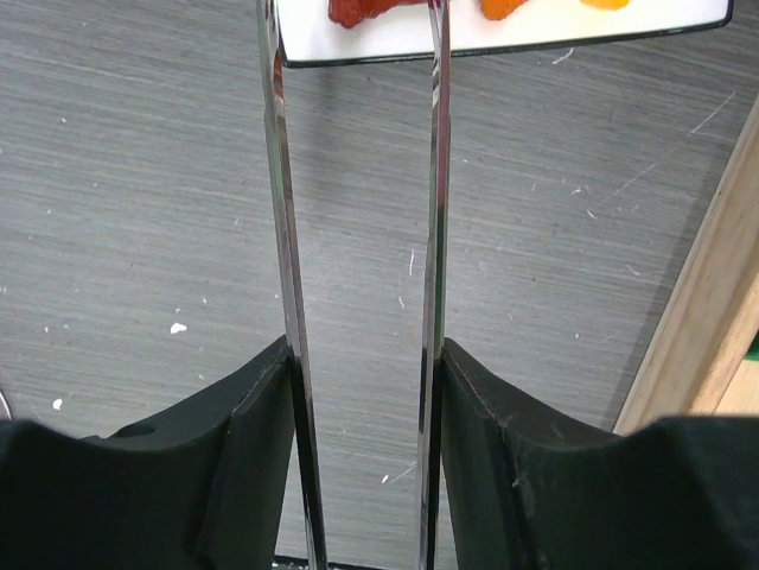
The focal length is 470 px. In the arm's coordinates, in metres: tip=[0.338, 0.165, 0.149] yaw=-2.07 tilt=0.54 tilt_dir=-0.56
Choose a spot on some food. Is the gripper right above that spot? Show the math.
Food: at (349, 18)
Spot straight below the gripper: (360, 244)
Error right in the image ≈ -0.005 m
Error up in the image ≈ 0.112 m
Image right, in the arm's axes = (cos(yaw), sin(yaw)) = (cos(-2.07), sin(-2.07)) = (-0.479, -0.878)
Image up, in the arm's axes = (-sin(yaw), cos(yaw)) = (0.878, -0.479)
Move = error right × image right + error up × image up = -0.005 × (-0.479, -0.878) + 0.112 × (0.878, -0.479) = (0.101, -0.049) m
New position = tip + move = (0.338, 0.165) + (0.101, -0.049) = (0.439, 0.116) m
Distance to move = √(0.101² + (-0.049)²) = 0.112 m
Lined up (within 0.02 m)? 0.112 ≥ 0.02, so no
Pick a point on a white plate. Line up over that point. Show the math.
White plate: at (399, 35)
Spot straight below the gripper: (360, 244)
Error right in the image ≈ 0.019 m
Error up in the image ≈ 0.108 m
Image right, in the arm's axes = (cos(yaw), sin(yaw)) = (cos(-2.07), sin(-2.07)) = (-0.479, -0.878)
Image up, in the arm's axes = (-sin(yaw), cos(yaw)) = (0.878, -0.479)
Move = error right × image right + error up × image up = 0.019 × (-0.479, -0.878) + 0.108 × (0.878, -0.479) = (0.086, -0.068) m
New position = tip + move = (0.338, 0.165) + (0.086, -0.068) = (0.424, 0.097) m
Distance to move = √(0.086² + (-0.068)²) = 0.110 m
Lined up before the move (within 0.02 m)? 0.110 ≥ 0.02, so no
